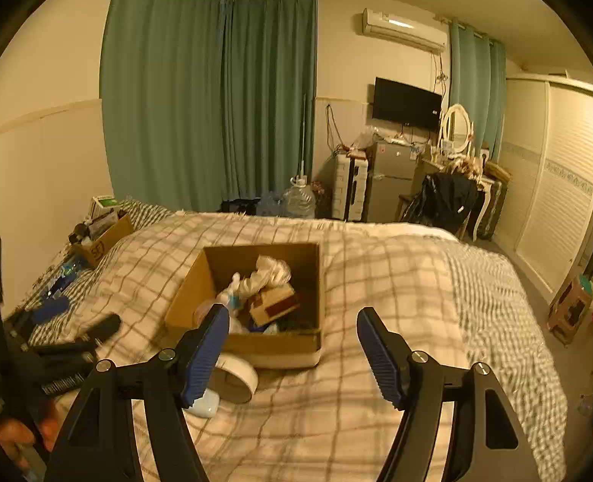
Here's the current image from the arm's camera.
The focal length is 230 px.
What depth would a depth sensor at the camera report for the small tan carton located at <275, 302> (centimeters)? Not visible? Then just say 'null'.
Roughly 34.2 cm
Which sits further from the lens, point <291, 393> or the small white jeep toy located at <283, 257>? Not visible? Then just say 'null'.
null
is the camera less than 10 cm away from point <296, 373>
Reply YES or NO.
NO
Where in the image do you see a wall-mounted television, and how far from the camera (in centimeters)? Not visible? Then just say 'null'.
<406, 103>, 182.8 cm
